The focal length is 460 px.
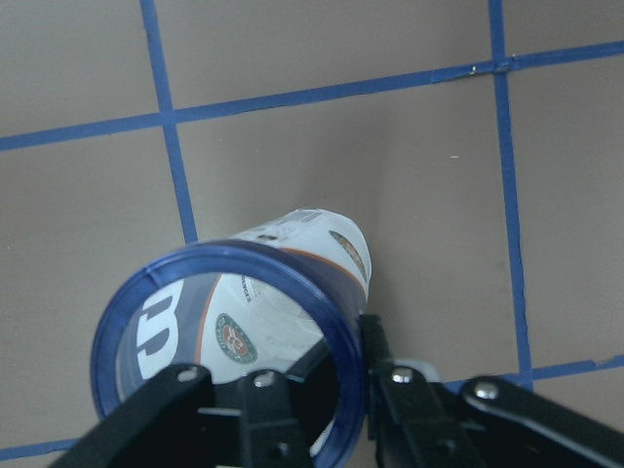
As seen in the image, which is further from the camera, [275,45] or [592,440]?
[275,45]

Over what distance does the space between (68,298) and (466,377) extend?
31.4 cm

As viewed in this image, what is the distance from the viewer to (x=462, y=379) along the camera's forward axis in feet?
1.178

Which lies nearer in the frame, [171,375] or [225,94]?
[171,375]

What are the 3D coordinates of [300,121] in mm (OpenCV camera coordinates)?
(-14, -81, 333)

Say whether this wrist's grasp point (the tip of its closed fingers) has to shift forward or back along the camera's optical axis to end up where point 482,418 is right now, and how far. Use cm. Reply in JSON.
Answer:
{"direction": "back", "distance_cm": 5.6}

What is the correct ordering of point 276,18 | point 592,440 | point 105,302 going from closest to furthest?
point 592,440 → point 276,18 → point 105,302

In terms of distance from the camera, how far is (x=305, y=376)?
119 millimetres

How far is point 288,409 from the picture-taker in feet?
0.330

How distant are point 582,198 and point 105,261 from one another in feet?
1.191

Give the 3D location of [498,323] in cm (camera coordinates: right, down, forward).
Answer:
(13.9, 7.0, 35.4)

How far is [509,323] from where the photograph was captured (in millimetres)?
354

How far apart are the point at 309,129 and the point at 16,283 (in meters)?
0.251

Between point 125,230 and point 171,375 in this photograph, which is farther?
point 125,230

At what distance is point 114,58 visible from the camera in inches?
12.83

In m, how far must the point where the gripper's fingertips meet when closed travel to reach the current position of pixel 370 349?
0.025

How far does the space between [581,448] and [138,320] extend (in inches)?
5.18

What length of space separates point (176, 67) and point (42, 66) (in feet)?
0.317

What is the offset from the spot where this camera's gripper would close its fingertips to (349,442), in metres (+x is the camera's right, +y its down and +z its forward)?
(-0.003, 0.023, -0.026)

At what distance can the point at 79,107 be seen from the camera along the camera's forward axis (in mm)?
330

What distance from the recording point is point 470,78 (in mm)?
332

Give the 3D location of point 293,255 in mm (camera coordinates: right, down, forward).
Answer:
(-8, 7, 135)

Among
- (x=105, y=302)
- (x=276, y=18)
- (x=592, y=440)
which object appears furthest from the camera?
(x=105, y=302)

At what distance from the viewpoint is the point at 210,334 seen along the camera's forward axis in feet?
0.599

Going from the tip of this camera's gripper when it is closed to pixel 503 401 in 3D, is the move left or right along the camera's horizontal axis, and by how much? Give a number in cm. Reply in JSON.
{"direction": "right", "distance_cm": 3.0}

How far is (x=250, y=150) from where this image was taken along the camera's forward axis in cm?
33.5

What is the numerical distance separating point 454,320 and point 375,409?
25.1cm
